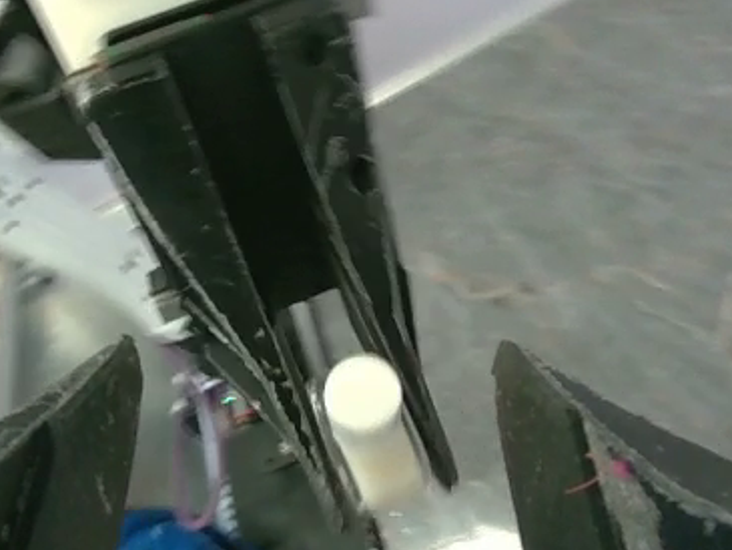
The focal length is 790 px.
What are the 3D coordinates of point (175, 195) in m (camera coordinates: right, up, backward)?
(-0.046, 0.019, -0.189)

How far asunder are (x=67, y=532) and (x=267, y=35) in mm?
120

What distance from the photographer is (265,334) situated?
0.649 ft

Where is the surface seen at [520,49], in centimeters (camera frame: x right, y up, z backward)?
(15.8, 23.2, -80.6)

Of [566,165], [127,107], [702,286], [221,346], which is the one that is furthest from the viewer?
[566,165]

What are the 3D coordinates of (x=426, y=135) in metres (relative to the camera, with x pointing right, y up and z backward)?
(0.061, 0.142, -0.801)

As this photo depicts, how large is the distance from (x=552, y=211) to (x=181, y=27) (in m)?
0.558

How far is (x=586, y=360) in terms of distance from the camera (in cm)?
62.8

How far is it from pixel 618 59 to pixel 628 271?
0.753 feet

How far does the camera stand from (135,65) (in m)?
0.179

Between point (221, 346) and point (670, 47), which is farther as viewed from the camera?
point (670, 47)

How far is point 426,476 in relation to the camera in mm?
194

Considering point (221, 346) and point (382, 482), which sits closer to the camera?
point (382, 482)

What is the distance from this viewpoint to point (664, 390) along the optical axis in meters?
0.595

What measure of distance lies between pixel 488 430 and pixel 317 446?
0.456m

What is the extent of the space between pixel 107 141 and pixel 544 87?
0.653m

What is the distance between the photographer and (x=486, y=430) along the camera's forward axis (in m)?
0.633

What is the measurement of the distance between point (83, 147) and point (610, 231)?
479 mm

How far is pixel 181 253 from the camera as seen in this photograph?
0.630 feet

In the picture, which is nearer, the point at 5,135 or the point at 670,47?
the point at 5,135

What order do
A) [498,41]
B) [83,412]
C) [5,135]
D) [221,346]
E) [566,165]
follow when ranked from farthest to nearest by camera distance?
1. [498,41]
2. [566,165]
3. [5,135]
4. [221,346]
5. [83,412]

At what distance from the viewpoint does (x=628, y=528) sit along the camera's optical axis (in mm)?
88

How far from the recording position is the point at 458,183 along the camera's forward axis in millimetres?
757
